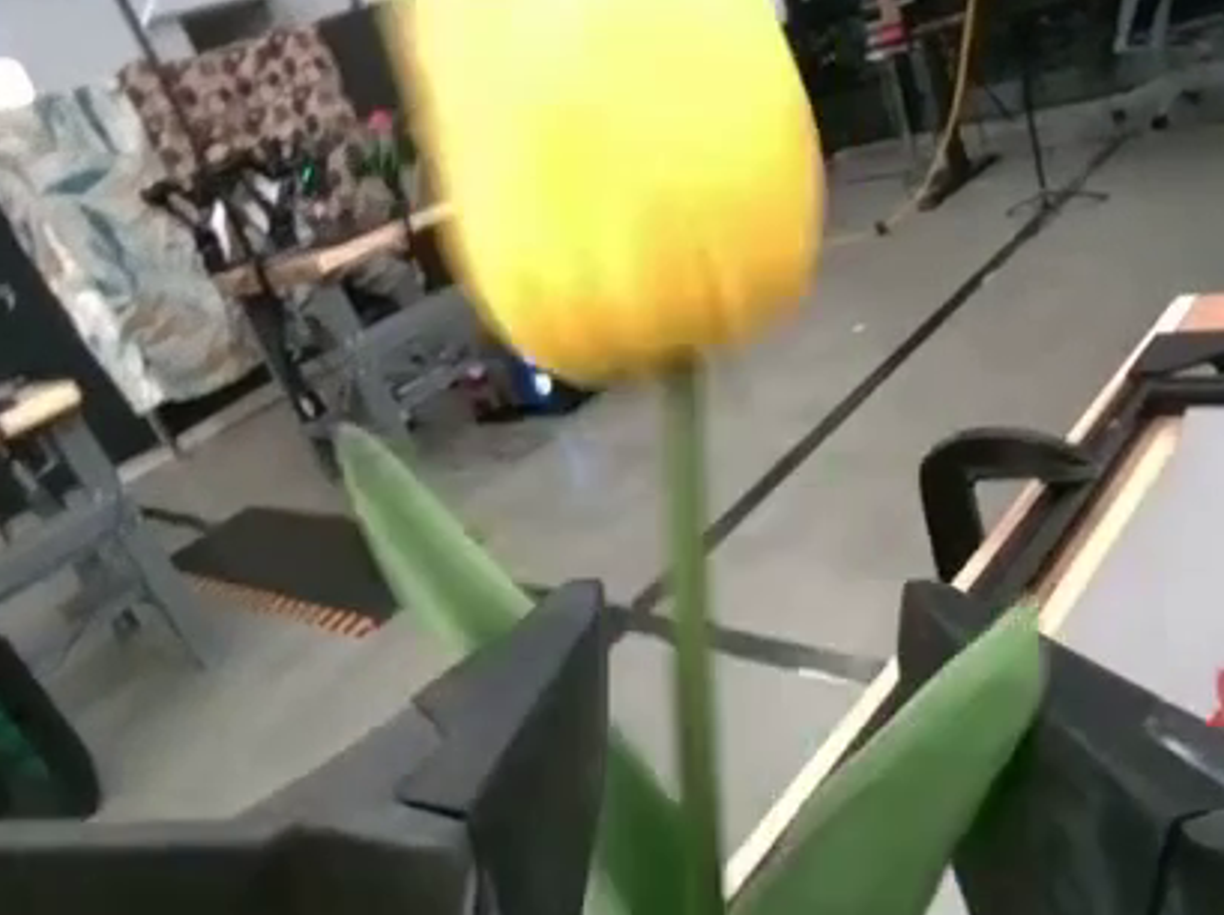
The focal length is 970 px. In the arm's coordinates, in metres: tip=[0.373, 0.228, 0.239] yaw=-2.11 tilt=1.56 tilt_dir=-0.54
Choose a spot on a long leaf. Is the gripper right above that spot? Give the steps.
Long leaf: pixel (890, 793)
Spot straight below the gripper: (754, 629)
Gap right in the image ≈ 0.008 m
Gap up in the image ≈ -0.033 m
Image right, in the arm's axes = (cos(yaw), sin(yaw)) = (cos(-2.11), sin(-2.11)) = (-0.513, -0.858)
Image up, in the arm's axes = (-sin(yaw), cos(yaw)) = (0.858, -0.513)
Move = gap right × image right + gap up × image up = 0.008 × (-0.513, -0.858) + (-0.033) × (0.858, -0.513) = (-0.032, 0.010) m
Goal = tip + move = (0.373, 0.228) + (-0.032, 0.010) = (0.341, 0.238) m
Length of the move = √((-0.032)² + 0.010²) = 0.034 m
Lined up (within 0.02 m)? 0.034 ≥ 0.02, so no
